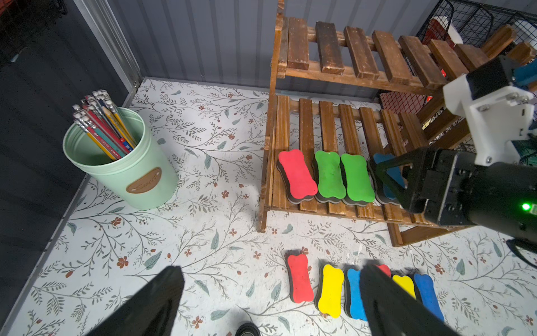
the red eraser at x=296, y=172 overall length: 7.0 cm.
the red eraser at x=296, y=172 physical width: 3.8 cm.
3D distance between the green pencil cup at x=122, y=163 and the red eraser at x=296, y=172: 24.2 cm.
the green pencil cup at x=122, y=163 depth estimate: 26.1 cm.
